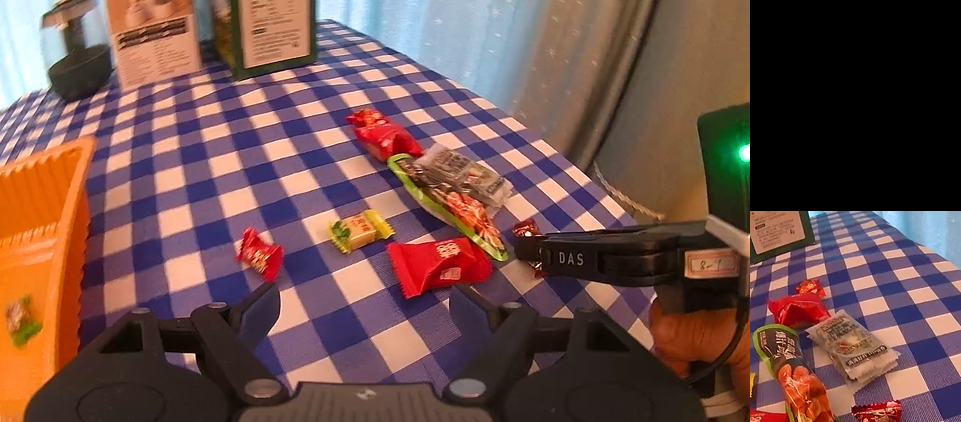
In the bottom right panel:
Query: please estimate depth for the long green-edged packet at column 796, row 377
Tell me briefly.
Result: Around 174 mm.
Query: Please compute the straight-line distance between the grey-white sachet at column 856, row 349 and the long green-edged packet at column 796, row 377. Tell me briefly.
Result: 54 mm or so.
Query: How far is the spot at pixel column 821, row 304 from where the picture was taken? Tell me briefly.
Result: It's about 270 mm away.
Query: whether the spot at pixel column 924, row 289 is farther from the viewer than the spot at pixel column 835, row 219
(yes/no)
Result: no
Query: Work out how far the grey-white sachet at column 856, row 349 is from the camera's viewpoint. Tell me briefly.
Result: I'd say 205 mm.
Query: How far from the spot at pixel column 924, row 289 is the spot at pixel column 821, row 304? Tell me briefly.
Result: Approximately 118 mm.
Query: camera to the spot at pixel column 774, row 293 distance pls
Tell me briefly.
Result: Roughly 347 mm.
